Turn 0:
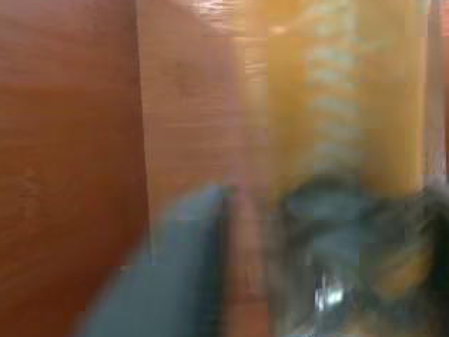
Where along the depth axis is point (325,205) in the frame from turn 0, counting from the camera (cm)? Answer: Close to 7.3 centimetres.
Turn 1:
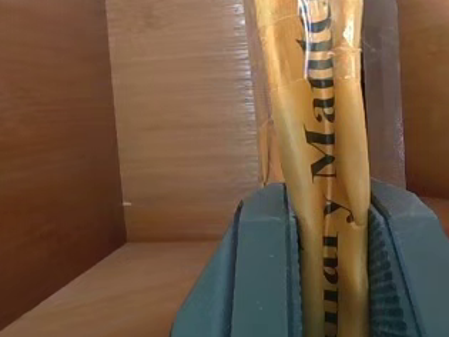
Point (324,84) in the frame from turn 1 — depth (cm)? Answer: It's 7.9 centimetres away.
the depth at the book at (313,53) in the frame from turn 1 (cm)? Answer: It's 8.0 centimetres away.
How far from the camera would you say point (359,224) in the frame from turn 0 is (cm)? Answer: 7.3 centimetres from the camera.
